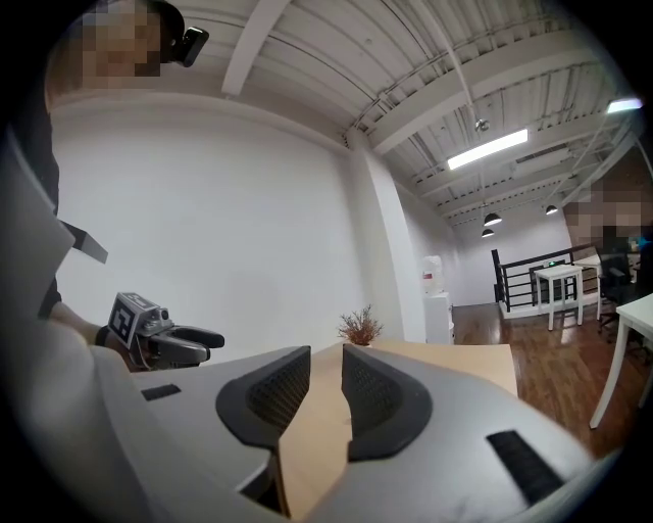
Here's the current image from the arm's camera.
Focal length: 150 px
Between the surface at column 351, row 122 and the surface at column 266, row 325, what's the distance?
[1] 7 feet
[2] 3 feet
1
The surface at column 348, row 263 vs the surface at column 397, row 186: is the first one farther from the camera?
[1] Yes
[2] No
2
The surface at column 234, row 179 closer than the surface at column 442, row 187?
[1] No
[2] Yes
2
